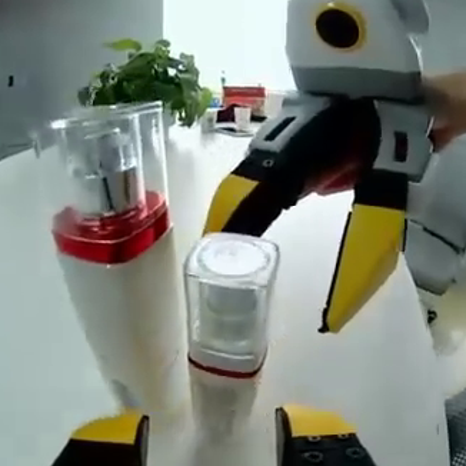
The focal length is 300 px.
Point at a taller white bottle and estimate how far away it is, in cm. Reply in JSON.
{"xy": [110, 230], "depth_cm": 9.4}
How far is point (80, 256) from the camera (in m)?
0.098
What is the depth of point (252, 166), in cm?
14.0
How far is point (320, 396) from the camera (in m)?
0.179
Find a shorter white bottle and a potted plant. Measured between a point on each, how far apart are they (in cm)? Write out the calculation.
Shorter white bottle: at (232, 268), depth ≈ 9.1 cm
Potted plant: at (152, 75), depth ≈ 67.5 cm
Offset in the image plane ≈ 54.9 cm
Depth offset = 67.5 − 9.1 = 58.4 cm
Straight-line distance = √(offset in the image plane² + depth offset²) = √(54.9² + 58.4²) = 80.2 cm
